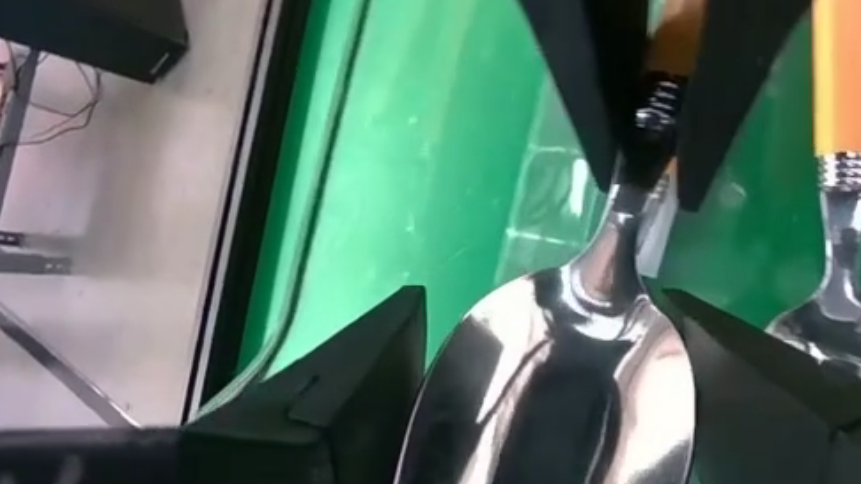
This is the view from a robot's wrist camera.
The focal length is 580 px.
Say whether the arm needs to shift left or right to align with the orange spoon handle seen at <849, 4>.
right
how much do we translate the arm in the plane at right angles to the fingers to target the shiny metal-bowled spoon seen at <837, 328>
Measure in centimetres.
right: 7.8 cm, then down: 2.2 cm
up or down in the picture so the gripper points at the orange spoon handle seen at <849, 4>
up
